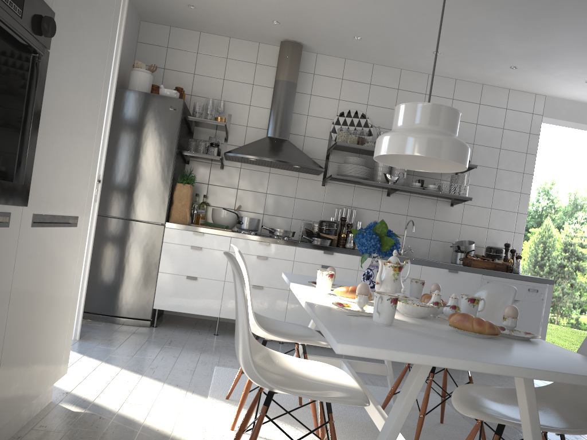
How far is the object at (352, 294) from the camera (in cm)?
205.0
